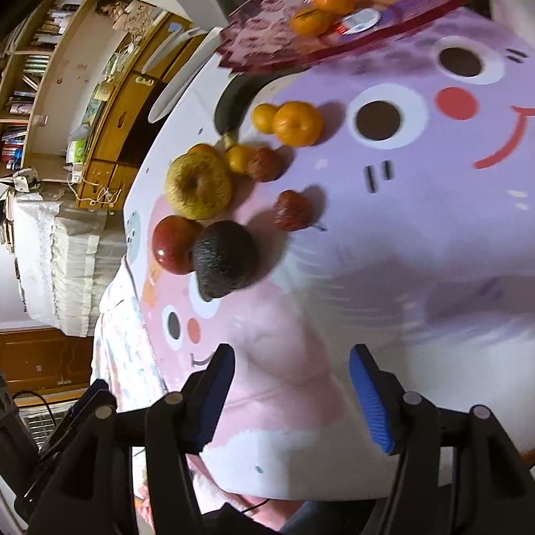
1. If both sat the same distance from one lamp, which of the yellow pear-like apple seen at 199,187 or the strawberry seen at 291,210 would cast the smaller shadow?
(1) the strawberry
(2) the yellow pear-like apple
1
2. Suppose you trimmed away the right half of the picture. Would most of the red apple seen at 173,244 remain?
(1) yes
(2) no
1
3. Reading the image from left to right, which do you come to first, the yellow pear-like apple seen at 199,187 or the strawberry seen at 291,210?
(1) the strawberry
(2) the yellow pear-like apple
2
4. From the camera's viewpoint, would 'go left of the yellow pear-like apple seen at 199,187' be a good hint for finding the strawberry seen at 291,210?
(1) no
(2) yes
1
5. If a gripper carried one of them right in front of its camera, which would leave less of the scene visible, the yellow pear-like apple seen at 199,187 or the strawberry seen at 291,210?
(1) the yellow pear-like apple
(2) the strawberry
1
